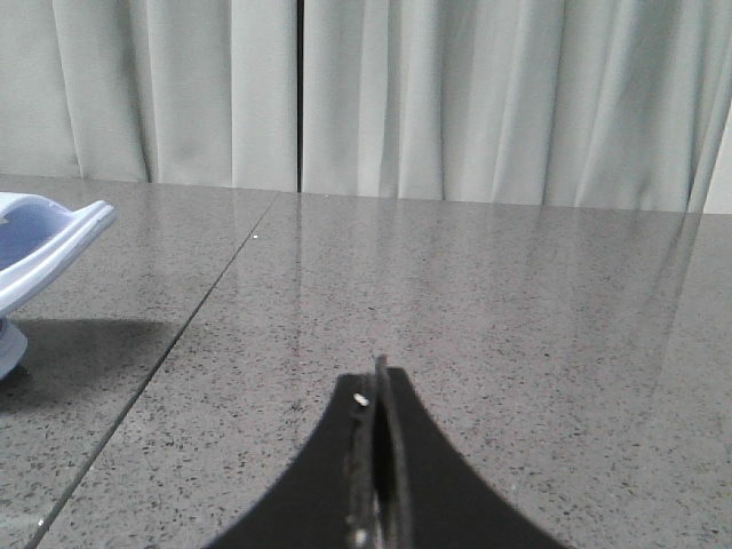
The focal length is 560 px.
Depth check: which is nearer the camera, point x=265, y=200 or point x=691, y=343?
Point x=691, y=343
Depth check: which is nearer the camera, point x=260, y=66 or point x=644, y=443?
Point x=644, y=443
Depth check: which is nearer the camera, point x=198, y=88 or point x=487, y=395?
Point x=487, y=395
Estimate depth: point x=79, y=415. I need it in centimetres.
28.2 cm
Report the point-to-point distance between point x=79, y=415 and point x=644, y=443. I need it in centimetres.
28.1 cm
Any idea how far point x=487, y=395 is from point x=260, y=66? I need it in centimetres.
54.1 cm
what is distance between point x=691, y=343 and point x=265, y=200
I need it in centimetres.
49.4 cm
